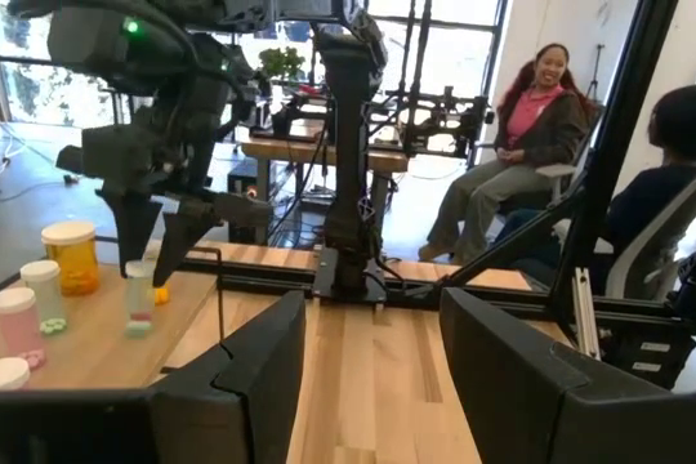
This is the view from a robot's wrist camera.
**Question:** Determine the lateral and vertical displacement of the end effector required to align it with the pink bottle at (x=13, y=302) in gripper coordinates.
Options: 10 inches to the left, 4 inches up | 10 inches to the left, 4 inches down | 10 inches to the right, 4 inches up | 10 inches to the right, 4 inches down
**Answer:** 10 inches to the left, 4 inches down

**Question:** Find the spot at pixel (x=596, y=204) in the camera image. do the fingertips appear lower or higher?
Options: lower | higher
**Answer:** lower

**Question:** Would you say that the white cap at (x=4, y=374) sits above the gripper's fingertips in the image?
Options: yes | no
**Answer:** no

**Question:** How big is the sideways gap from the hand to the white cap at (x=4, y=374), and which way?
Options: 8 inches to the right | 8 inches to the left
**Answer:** 8 inches to the left

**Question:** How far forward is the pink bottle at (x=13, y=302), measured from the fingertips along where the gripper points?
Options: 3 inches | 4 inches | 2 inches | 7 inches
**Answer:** 7 inches

